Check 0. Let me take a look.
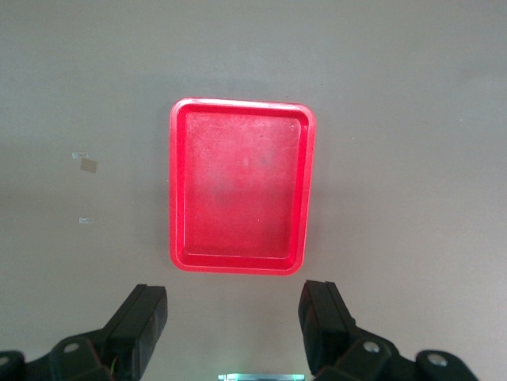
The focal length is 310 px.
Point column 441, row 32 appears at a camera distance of 55.5 cm.
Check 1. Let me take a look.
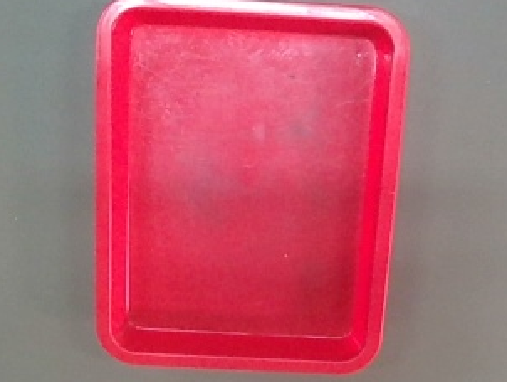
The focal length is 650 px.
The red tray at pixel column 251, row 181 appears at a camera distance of 59.9 cm.
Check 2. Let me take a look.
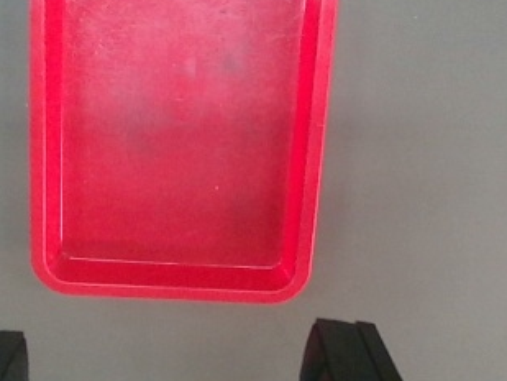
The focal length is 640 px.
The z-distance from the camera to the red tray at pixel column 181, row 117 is 58.8 cm.
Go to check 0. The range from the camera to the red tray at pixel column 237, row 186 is 60.3 cm.
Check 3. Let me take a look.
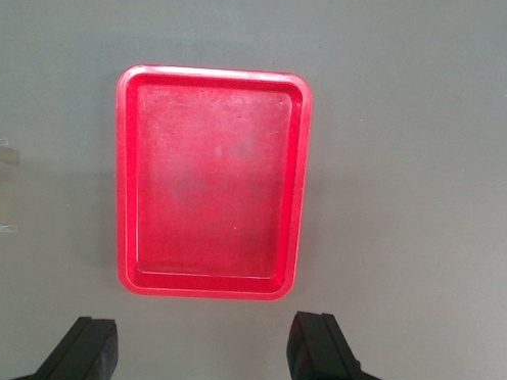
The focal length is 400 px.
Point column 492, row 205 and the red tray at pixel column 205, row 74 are 47.7 cm apart.
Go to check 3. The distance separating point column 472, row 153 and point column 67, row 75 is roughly 59.8 cm.
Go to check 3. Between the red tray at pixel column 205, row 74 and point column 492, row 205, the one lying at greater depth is point column 492, row 205.
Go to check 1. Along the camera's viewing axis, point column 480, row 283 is 61.5 cm out.
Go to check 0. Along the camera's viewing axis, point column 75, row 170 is 59.3 cm out.
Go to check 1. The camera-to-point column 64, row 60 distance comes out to 58.4 cm.
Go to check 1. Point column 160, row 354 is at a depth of 60.0 cm.
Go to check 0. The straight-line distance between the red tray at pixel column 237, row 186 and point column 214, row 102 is 16.4 cm.
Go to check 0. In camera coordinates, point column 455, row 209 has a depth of 62.2 cm.
